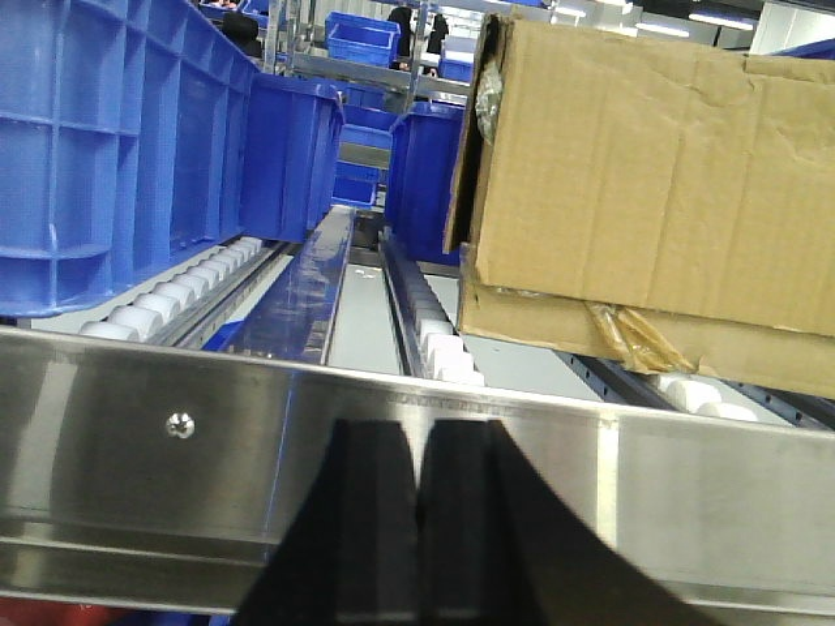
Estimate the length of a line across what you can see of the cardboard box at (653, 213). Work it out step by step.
True span ≈ 20.0 cm
Edge pixels: (632, 368), (677, 42)
Span in pixels = √((677 − 632)² + (368 − 42)²) = 329 px
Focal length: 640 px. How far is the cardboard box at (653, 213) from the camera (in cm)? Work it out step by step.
Depth = focal length × true span / span in pixels = 640 × 20.0 / 329 = 38.9 cm
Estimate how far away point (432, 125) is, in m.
0.71
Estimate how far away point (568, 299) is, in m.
0.42
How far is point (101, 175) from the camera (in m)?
0.31
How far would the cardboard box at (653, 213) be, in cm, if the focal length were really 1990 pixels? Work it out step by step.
Depth = focal length × true span / span in pixels = 1990 × 20.0 / 329 = 121.0 cm
